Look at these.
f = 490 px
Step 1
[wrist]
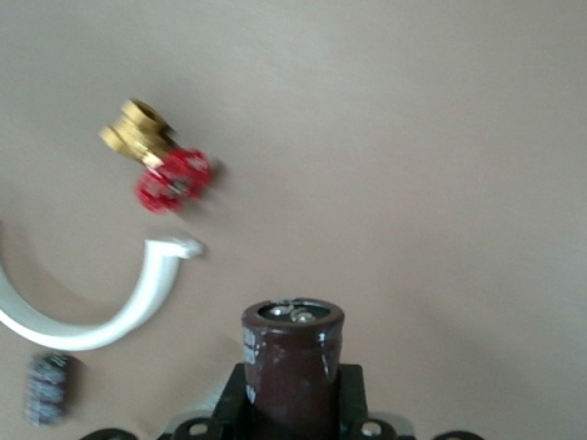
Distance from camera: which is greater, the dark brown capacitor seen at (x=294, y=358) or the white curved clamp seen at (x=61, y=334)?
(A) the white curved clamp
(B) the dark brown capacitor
(A) the white curved clamp
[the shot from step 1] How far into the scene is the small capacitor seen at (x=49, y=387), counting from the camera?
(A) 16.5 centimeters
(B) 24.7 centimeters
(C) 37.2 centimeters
(C) 37.2 centimeters
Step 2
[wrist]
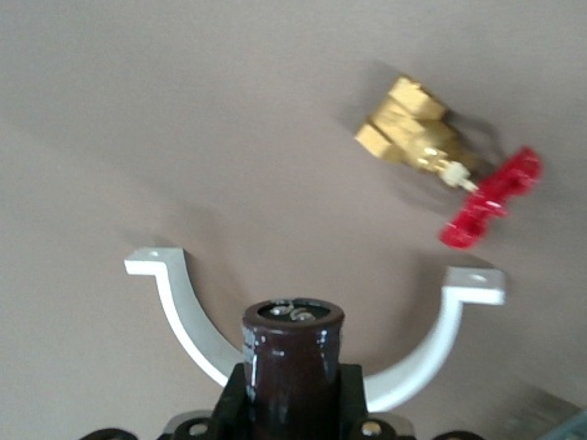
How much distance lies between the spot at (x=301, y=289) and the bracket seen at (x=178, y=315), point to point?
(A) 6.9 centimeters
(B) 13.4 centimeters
(A) 6.9 centimeters
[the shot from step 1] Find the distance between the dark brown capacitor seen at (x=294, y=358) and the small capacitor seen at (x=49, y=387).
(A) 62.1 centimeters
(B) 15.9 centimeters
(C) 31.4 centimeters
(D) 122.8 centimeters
(C) 31.4 centimeters
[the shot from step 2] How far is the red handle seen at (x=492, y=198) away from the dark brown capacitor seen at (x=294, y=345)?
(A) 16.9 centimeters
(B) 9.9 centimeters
(B) 9.9 centimeters
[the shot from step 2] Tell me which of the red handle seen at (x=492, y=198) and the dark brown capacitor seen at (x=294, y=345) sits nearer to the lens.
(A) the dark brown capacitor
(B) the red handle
(A) the dark brown capacitor
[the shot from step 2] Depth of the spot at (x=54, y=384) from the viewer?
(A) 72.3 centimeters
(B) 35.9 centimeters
(B) 35.9 centimeters
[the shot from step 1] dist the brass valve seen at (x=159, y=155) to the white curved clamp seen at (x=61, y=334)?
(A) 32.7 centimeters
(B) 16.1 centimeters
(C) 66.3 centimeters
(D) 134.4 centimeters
(B) 16.1 centimeters
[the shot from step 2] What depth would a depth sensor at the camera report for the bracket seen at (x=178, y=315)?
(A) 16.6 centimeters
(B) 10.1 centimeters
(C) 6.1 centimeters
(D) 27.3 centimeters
(D) 27.3 centimeters
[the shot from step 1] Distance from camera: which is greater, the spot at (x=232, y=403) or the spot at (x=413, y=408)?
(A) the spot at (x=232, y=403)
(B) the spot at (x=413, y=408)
(B) the spot at (x=413, y=408)
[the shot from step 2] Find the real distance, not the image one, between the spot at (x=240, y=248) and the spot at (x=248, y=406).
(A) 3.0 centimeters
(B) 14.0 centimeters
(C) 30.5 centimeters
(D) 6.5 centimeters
(B) 14.0 centimeters
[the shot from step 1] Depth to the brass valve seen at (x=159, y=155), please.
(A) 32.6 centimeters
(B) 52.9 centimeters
(A) 32.6 centimeters
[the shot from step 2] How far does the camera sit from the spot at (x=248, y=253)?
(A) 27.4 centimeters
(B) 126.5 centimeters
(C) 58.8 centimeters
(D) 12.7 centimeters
(A) 27.4 centimeters
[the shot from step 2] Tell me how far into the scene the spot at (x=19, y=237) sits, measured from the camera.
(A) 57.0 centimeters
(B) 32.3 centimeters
(B) 32.3 centimeters
